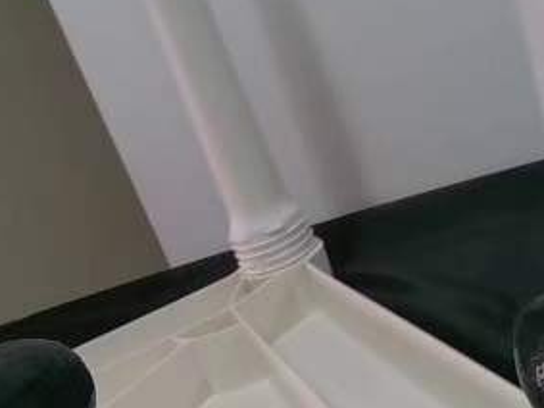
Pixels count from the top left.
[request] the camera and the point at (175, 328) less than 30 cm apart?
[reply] No.
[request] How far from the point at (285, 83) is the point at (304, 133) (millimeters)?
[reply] 34 mm or so.
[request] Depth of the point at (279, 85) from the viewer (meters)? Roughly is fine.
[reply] Estimated at 0.50 m.
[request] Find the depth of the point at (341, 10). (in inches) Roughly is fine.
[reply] The point at (341, 10) sits about 19 in away.
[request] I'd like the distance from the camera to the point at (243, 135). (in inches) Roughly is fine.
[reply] I'd say 20 in.
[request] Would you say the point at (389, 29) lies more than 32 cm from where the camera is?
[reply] Yes.
